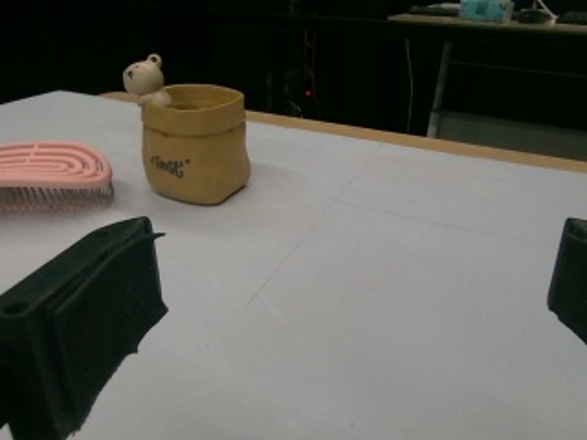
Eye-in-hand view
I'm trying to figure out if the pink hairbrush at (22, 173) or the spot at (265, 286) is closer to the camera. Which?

the spot at (265, 286)

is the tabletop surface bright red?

no, it's whitish

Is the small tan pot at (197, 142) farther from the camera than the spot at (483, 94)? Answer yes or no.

no

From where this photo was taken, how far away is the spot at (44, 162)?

roughly 31.8 cm

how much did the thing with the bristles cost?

can't tell from the photo

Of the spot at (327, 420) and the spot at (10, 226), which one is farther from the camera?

the spot at (10, 226)

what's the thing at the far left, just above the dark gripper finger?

it's a pink hairbrush with its bristles facing down.

